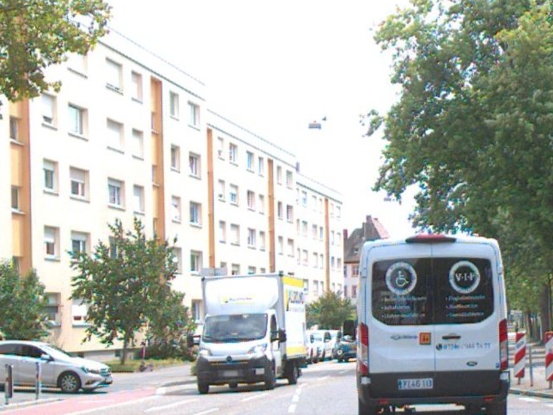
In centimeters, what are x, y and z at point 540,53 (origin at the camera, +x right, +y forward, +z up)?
(981, 5144, 547)

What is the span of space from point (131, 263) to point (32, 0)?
3184 cm

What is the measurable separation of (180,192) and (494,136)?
29463 mm

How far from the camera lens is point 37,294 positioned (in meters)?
53.7

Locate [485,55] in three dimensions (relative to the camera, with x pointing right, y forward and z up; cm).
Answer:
(856, 5674, 594)

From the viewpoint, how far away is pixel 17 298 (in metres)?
52.5

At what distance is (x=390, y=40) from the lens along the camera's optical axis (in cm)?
5373

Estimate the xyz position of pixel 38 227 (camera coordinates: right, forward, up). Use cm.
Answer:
(-1005, 6038, -86)

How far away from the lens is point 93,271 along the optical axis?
60997 millimetres

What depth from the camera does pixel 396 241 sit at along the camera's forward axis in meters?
17.5

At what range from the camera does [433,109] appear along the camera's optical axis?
179ft

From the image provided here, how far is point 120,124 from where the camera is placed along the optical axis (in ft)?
235

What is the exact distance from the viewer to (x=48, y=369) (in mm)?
41342

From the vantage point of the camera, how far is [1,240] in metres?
56.5

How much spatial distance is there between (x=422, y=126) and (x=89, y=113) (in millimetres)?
18852

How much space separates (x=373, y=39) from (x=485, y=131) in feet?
18.1
